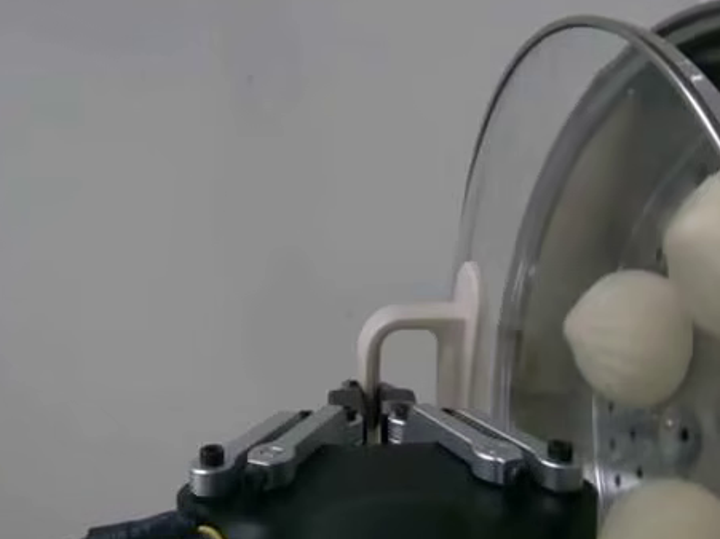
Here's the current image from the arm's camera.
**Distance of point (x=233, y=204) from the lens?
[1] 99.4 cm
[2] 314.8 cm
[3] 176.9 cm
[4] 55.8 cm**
[4] 55.8 cm

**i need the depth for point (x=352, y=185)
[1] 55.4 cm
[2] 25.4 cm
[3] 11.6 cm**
[1] 55.4 cm

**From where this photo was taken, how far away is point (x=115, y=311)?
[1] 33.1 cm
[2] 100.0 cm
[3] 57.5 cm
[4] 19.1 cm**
[3] 57.5 cm

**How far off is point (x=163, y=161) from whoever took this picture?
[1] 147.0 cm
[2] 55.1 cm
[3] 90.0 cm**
[2] 55.1 cm

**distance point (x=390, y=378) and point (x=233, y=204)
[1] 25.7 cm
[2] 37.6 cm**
[1] 25.7 cm

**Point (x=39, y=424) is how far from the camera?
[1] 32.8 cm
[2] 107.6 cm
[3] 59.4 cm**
[3] 59.4 cm

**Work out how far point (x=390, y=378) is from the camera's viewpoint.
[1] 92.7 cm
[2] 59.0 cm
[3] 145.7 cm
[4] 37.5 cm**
[2] 59.0 cm

